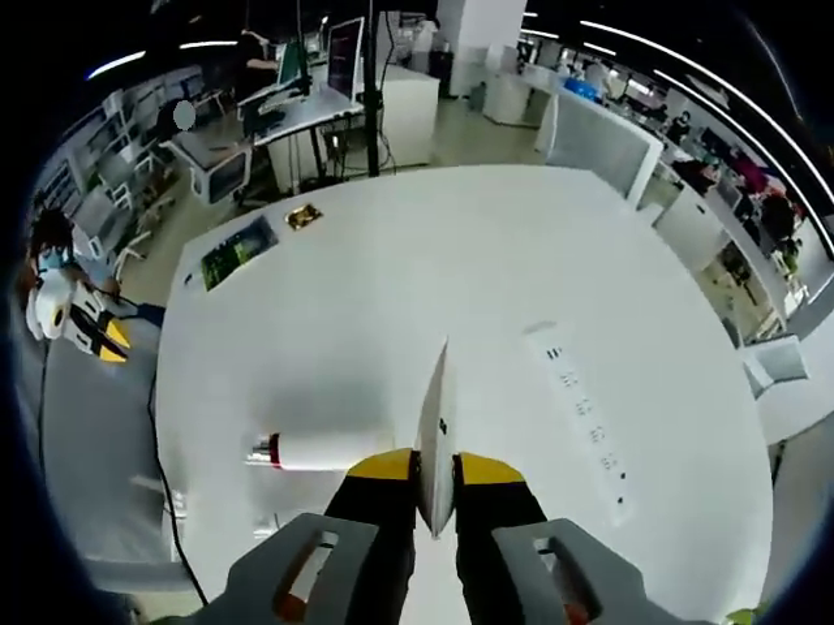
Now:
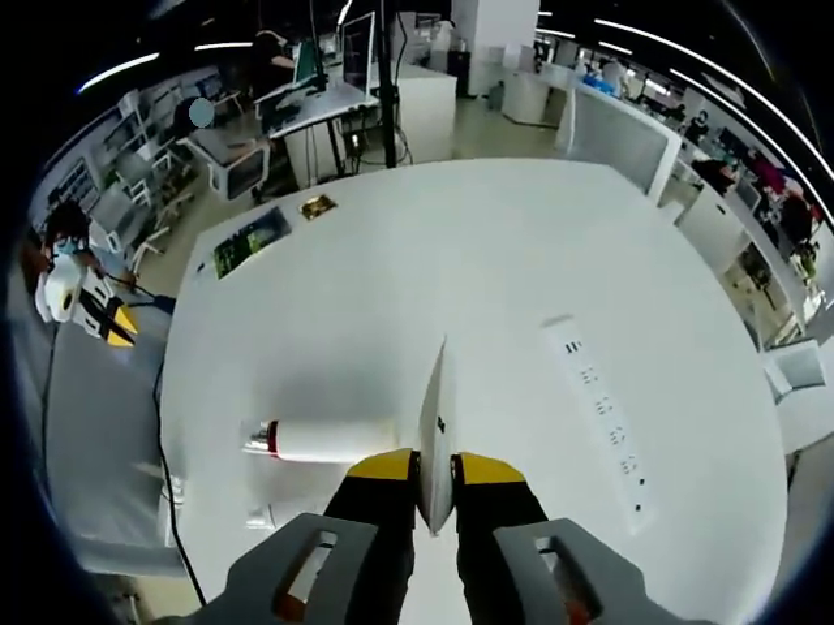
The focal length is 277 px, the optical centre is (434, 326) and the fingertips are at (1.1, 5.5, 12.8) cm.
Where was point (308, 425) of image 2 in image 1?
[307, 436]
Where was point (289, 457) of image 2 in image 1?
[292, 467]
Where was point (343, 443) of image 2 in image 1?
[340, 452]
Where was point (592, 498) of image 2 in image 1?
[575, 492]
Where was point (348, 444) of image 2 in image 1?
[345, 453]
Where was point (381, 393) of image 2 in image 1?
[372, 403]
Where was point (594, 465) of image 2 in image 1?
[576, 462]
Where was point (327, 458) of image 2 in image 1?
[327, 467]
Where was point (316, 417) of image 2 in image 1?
[312, 427]
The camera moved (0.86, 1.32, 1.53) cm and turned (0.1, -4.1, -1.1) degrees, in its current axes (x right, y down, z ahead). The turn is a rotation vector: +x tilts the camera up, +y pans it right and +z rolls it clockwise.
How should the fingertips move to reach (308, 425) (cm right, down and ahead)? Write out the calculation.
Same point in image 1: (307, 436)
Lens distortion: too large to triangulate
Estimated depth ≈ 22.6 cm
Right of the camera ≈ -11.7 cm
Down from the camera ≈ 9.1 cm
From the fingertips = (right, down, depth) - fingertips = (-11.7, 9.1, 22.6) - (1.1, 5.5, 12.8) = (-12.8, 3.6, 9.8) cm
Between the fingers? no
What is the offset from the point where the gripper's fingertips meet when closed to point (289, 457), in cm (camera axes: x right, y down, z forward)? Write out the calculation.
Same point in image 1: (292, 467)
Lens distortion: too large to triangulate
Estimated depth ≈ 21.1 cm
Right of the camera ≈ -13.4 cm
Down from the camera ≈ 12.2 cm
From the fingertips = (right, down, depth) - fingertips = (-13.4, 12.2, 21.1) - (1.1, 5.5, 12.8) = (-14.5, 6.7, 8.3) cm
Between the fingers? no
